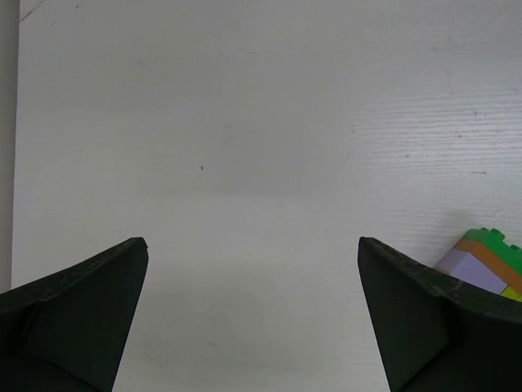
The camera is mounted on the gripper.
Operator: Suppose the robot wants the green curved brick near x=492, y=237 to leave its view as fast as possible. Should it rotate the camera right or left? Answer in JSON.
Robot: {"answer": "left"}
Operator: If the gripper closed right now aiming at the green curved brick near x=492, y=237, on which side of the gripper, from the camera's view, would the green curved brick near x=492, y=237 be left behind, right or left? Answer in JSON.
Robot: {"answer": "right"}
